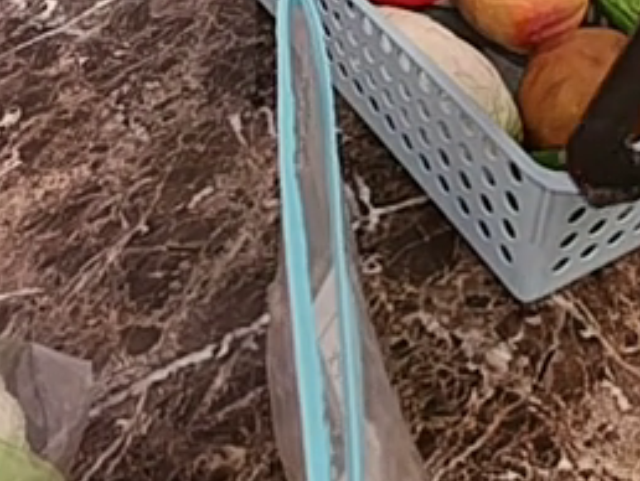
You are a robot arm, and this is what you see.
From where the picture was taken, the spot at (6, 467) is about 9.0 in away.
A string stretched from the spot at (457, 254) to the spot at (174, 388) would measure 5.2 in.
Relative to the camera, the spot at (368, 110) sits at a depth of 15.9 in.
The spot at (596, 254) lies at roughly 13.3 in from the camera.
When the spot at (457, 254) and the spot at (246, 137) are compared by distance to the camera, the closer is the spot at (457, 254).
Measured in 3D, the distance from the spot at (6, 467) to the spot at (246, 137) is 9.1 in.
